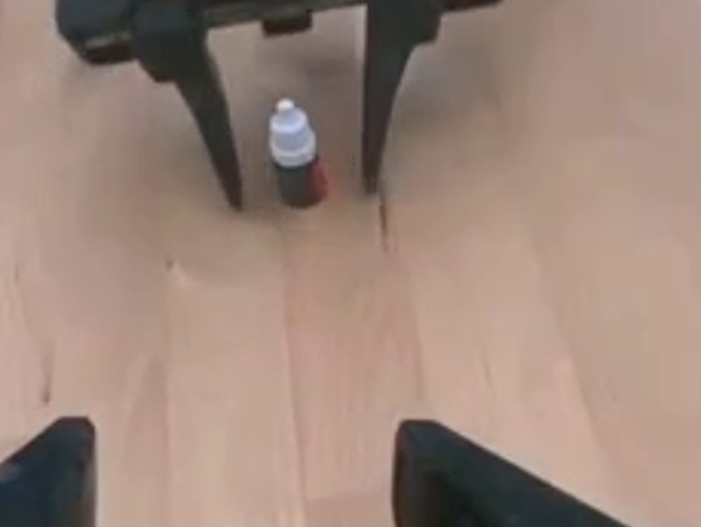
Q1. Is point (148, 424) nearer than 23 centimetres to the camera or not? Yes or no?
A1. No

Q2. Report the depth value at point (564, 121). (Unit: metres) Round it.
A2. 0.42 metres

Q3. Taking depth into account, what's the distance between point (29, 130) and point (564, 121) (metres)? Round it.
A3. 0.25 metres

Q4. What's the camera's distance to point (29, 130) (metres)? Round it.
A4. 0.47 metres

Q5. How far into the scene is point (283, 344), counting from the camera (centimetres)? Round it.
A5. 37 centimetres

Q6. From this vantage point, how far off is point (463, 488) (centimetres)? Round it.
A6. 9 centimetres

